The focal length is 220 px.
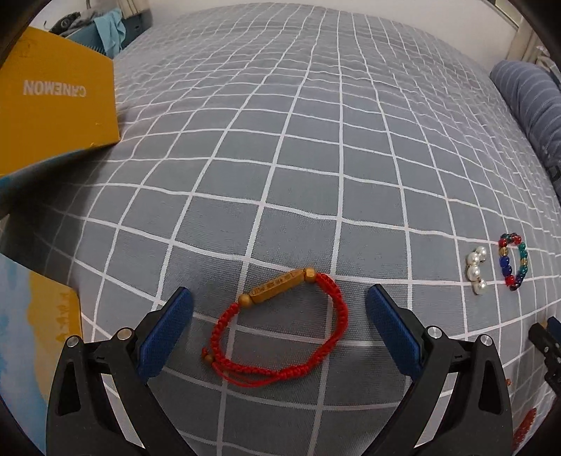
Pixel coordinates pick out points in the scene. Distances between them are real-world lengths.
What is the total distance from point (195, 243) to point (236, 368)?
7.5 cm

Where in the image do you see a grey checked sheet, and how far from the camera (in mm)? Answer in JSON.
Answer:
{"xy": [315, 147], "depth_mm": 164}

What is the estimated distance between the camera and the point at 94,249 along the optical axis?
0.390ft

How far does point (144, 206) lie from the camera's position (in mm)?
135

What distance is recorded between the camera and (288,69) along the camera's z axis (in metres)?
0.253

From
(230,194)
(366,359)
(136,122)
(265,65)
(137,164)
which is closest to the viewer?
(366,359)

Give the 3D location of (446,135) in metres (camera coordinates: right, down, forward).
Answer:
(0.213, -0.121, 0.192)

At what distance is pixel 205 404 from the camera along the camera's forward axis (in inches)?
3.19

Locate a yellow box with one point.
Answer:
(52, 105)

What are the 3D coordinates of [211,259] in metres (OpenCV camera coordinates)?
(-0.039, 0.017, 0.119)

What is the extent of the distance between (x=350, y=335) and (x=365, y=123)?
191 mm

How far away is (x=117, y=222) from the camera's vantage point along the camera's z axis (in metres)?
0.129

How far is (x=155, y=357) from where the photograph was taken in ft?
0.204

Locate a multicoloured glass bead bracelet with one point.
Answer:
[513,261]

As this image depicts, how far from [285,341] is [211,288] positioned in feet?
0.161

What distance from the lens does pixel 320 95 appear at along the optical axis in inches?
8.31

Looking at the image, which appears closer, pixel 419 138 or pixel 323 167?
pixel 323 167

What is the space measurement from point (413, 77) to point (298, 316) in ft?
1.503

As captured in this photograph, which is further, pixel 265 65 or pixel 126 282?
pixel 265 65

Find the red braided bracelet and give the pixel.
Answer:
(280,336)

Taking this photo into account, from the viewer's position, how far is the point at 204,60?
29.9 centimetres
